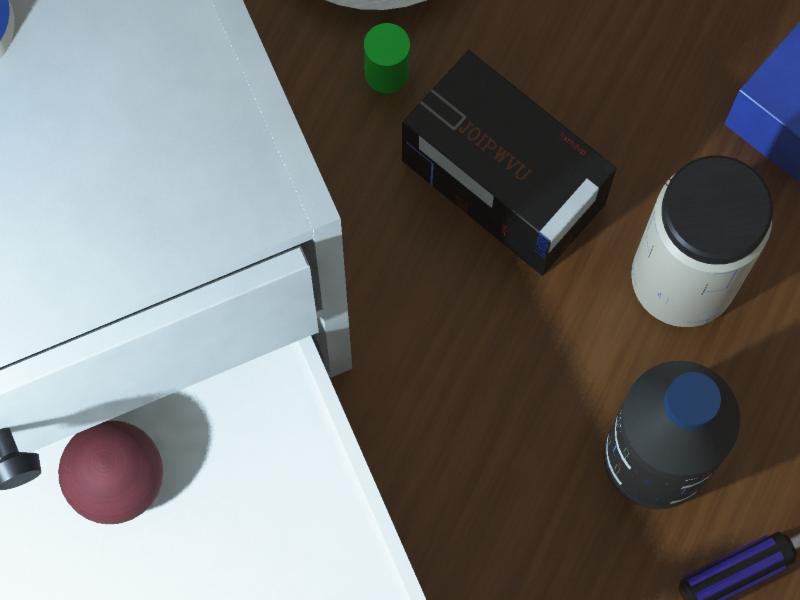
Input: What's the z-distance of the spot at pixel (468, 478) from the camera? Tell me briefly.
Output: It's 4.3 feet away.
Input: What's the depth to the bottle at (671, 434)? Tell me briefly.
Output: Approximately 3.8 feet.
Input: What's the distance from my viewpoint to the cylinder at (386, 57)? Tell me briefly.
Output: I'd estimate 4.3 feet.
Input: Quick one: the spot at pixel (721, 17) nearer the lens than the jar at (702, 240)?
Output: no
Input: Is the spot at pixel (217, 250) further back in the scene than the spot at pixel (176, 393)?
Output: no
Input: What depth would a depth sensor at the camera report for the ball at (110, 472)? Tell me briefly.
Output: 4.0 feet, roughly.
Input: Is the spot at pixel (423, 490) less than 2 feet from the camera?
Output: no
